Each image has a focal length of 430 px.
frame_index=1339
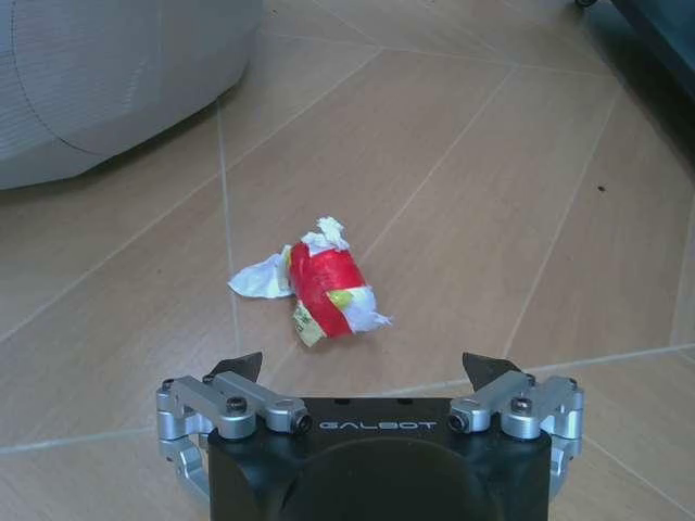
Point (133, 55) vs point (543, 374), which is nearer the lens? point (133, 55)
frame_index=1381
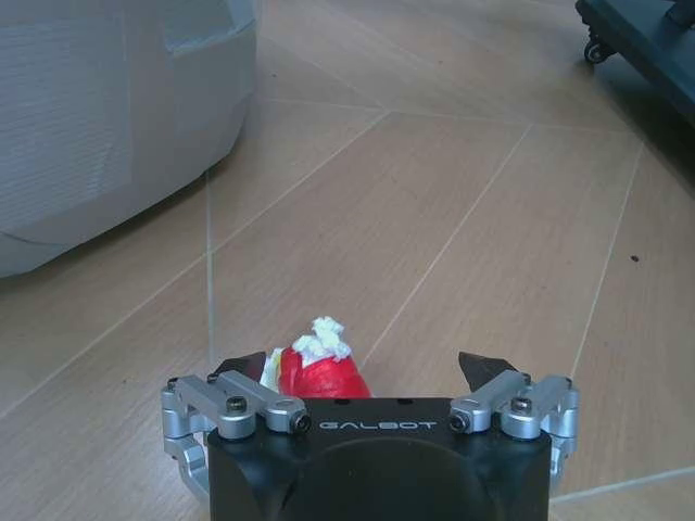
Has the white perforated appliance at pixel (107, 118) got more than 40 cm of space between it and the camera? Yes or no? no
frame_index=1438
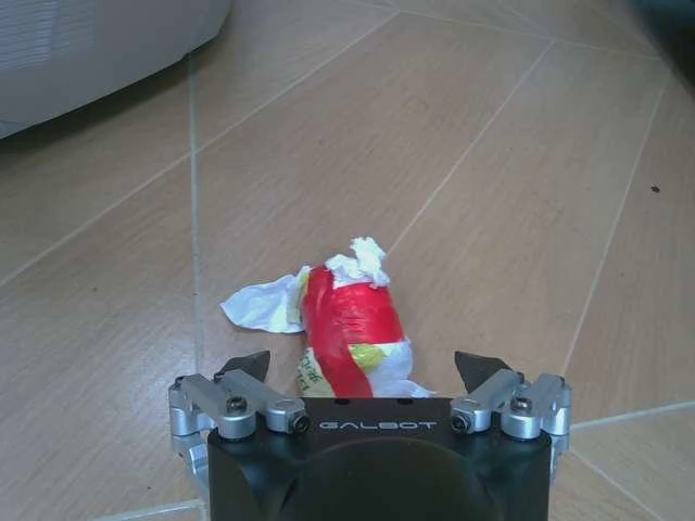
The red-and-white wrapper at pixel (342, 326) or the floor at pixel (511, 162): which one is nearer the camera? the red-and-white wrapper
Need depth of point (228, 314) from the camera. 23.5 cm
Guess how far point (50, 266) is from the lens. 22.4 cm
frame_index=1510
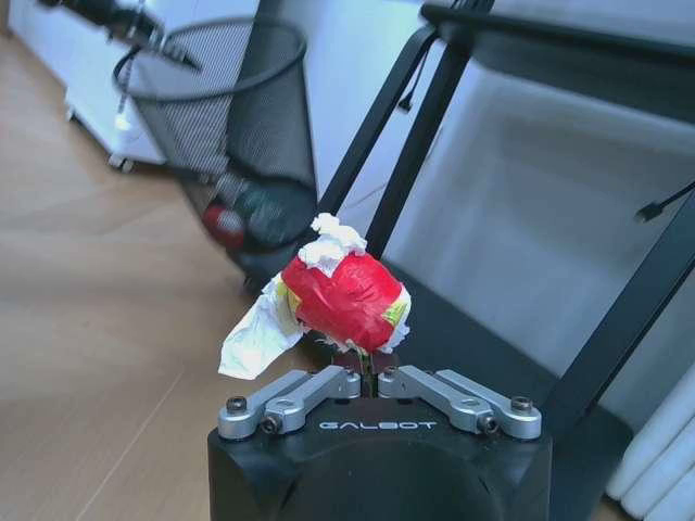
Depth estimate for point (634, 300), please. 49.6 cm
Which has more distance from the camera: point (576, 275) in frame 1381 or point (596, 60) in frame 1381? point (596, 60) in frame 1381
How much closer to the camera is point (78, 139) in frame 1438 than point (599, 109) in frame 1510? 50.0 cm
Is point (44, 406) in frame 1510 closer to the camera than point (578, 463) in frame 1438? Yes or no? no
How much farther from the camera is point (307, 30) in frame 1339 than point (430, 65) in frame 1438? 10.1 cm
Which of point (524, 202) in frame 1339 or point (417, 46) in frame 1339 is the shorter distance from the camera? point (524, 202) in frame 1339
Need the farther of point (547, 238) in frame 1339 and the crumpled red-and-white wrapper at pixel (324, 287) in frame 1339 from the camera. point (547, 238) in frame 1339
